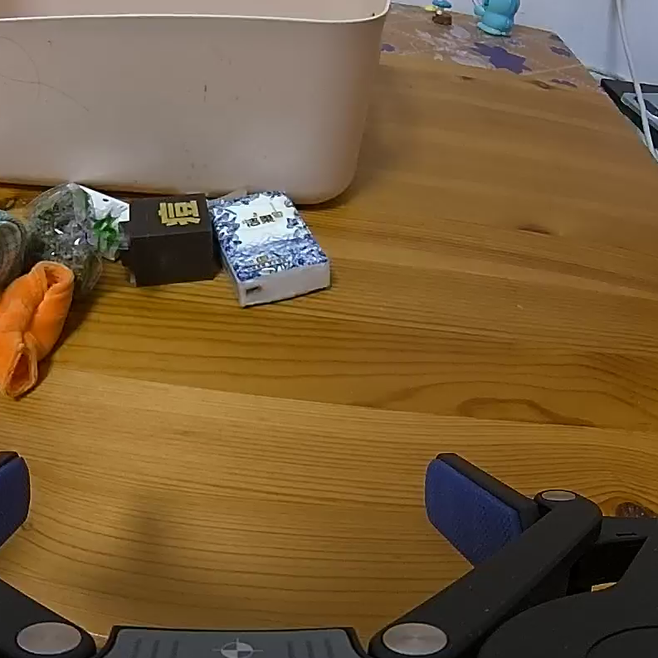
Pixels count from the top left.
Between the beige plastic bin near (x=168, y=67) and the black box near (x=173, y=247), which is wider in real life?
a) the beige plastic bin
b) the black box
a
I need the orange cloth near (x=21, y=326) at the beige plastic bin near (x=168, y=67). Do I move it left or right in the picture?
a) right
b) left
a
Keeping the orange cloth near (x=21, y=326) where it is, which way must the black box near (x=173, y=247) be moved to reach it, right or left?
a) right
b) left
b
Ignoring left and right, is the orange cloth near (x=21, y=326) up or down from the beige plastic bin near (x=168, y=67) in the picture?
a) up
b) down
b
Does the black box near (x=173, y=247) need to move down or up in the image so that it reaches the beige plastic bin near (x=168, y=67)?
a) down
b) up
b
